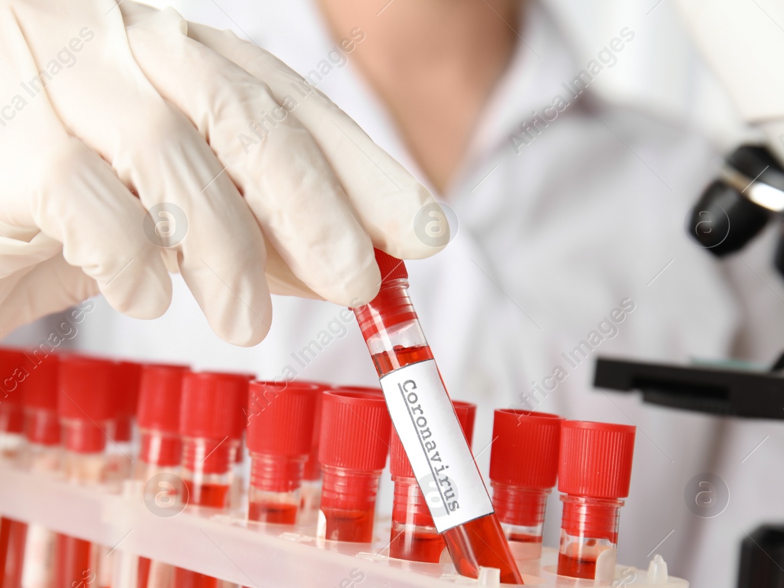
Prompt: Compared with the red screw cap at 212,416, is the white label on test tube at 434,445 farther from the camera?
Response: no

Prompt: depth from camera for the test tube with red liquid at 439,452
Give it in centimetres. Tell me briefly.
Response: Close to 24 cm.

Prompt: Say how far the white label on test tube at 434,445 is from the red screw cap at 212,416. Give it in centimetres. Tell me briefly.
Response: Looks like 7 cm.

Prompt: What's the camera depth reading for the spot at pixel 148,261 in centimetres? Tell me briefly.
Response: Somewhere near 26 cm.

Prompt: In three-dimensional space, how far apart are the test tube with red liquid at 439,452 and the spot at pixel 153,384 in centimetres? Tell me briefly.
Response: Close to 9 cm.

Prompt: how far apart the spot at pixel 776,545 and the spot at pixel 148,261
Give it in centimetres. Tell me briefly.
Response: That's roughly 18 cm.

